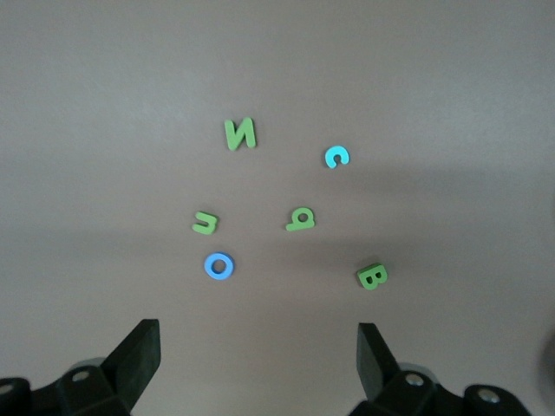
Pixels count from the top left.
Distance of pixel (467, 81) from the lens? 14.0 inches
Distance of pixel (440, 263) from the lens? 15.7 inches
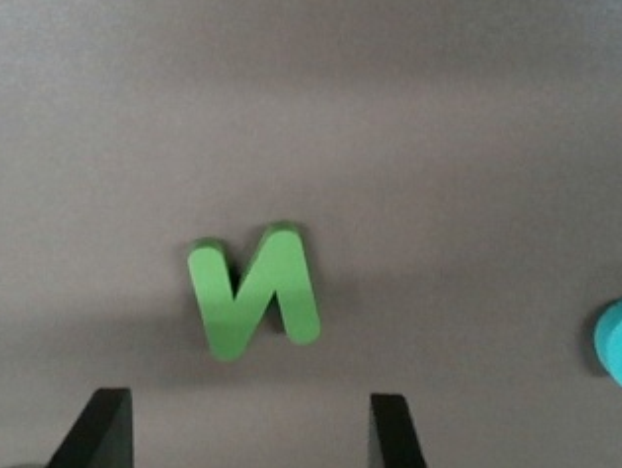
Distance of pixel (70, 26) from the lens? 7.3 inches
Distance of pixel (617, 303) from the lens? 8.5 inches
